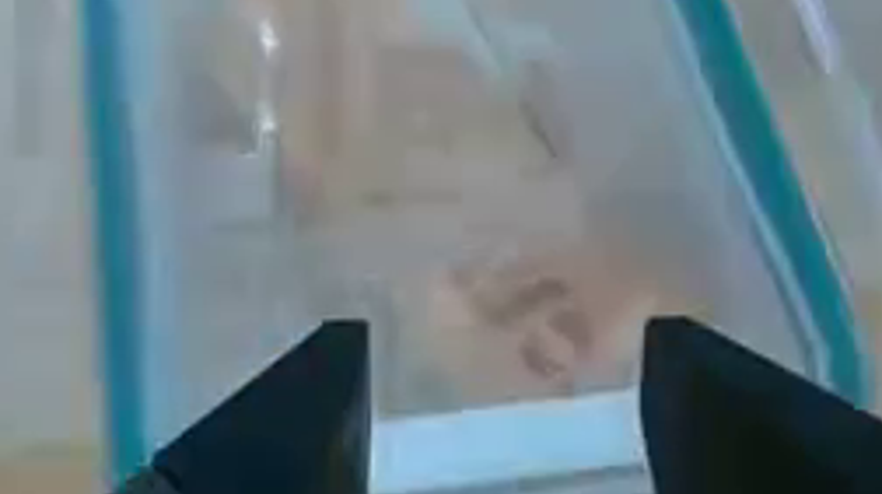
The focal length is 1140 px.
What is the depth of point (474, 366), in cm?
24.3
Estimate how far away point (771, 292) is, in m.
0.251
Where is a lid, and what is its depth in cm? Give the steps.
Location: (432, 138)
Endpoints: (96, 229), (769, 116)
Span in the image = sqrt((769 - 96)^2 + (229 - 116)^2) = 682 px
Real span: about 16.3 cm
Depth = focal length * real span / span in the image = 1140 * 16.3 / 682 = 27.2 cm
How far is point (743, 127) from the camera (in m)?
0.273
